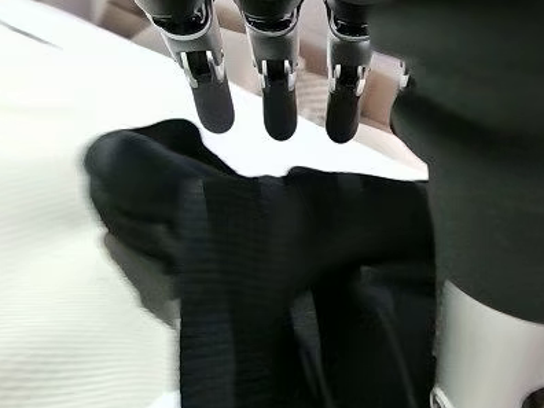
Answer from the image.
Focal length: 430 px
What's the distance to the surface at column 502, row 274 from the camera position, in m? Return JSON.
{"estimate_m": 0.058}
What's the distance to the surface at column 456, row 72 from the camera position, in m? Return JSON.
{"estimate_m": 0.053}
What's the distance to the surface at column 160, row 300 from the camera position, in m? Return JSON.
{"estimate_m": 0.129}
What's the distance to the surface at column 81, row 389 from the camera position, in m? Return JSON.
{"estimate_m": 0.104}
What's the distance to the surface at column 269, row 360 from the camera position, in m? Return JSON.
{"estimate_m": 0.093}
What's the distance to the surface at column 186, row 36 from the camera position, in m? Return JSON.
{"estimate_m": 0.130}
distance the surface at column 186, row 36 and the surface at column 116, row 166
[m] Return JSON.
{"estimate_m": 0.044}
